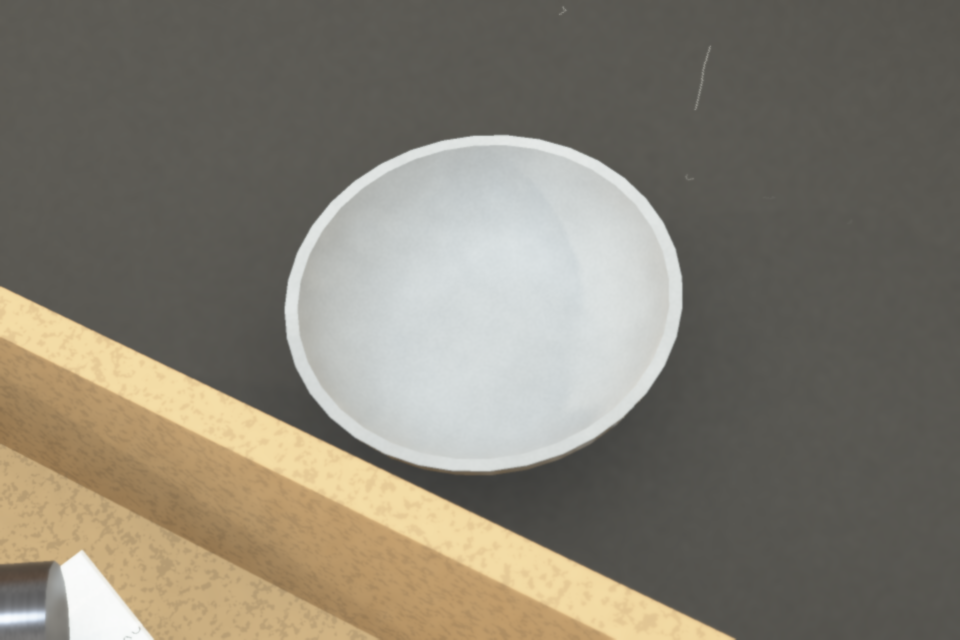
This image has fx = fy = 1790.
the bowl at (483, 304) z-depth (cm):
45.3
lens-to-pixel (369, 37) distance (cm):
50.9
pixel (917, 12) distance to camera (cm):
49.7
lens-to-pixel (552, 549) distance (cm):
42.0
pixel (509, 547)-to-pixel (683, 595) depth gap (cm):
7.2
